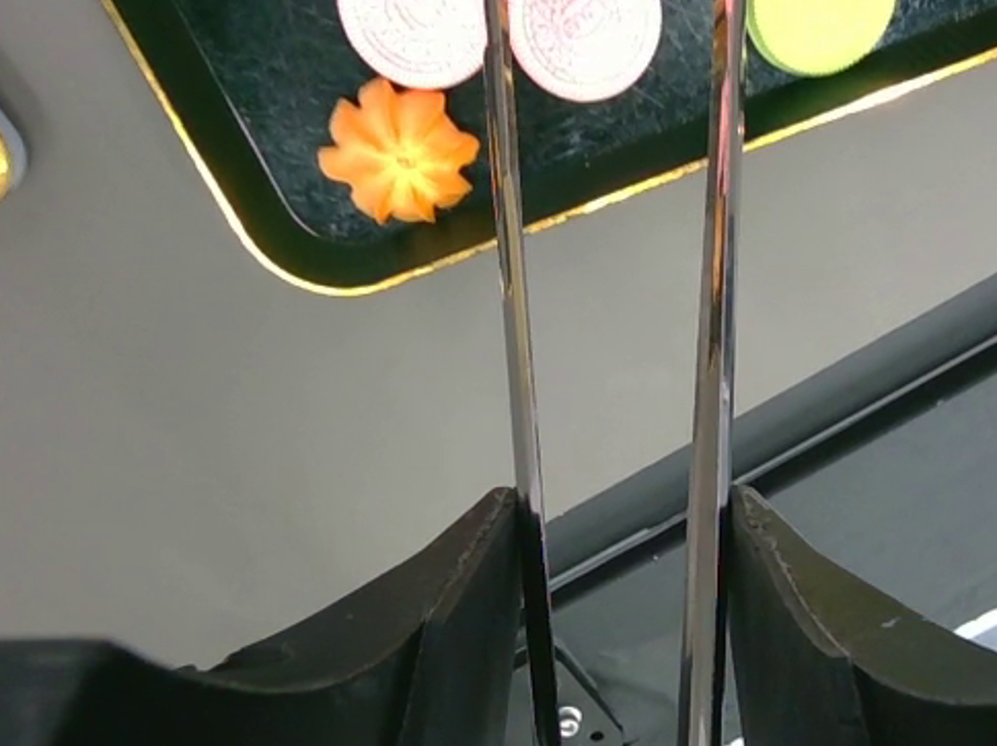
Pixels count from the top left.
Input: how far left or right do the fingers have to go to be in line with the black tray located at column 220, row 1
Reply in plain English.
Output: Taken left-right from the claw, the black tray is located 11.2cm to the left.
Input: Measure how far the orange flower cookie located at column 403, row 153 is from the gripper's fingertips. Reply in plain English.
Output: Measured from the fingertips, the orange flower cookie located at column 403, row 153 is 14.2cm away.
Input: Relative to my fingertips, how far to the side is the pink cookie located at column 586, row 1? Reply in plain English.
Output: I need to move sideways to line up with the pink cookie located at column 586, row 1, and the move is 1.1cm to the left.
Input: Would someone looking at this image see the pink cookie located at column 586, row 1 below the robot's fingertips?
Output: No.
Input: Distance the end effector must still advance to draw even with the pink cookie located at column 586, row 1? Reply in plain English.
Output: The gripper's remaining advance to be level with the pink cookie located at column 586, row 1 is 15.0cm.
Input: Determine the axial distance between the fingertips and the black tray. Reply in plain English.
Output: To be level with the black tray, the gripper must still advance 14.3cm.
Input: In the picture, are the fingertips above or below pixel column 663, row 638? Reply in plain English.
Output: The fingertips appear above pixel column 663, row 638 in the picture.
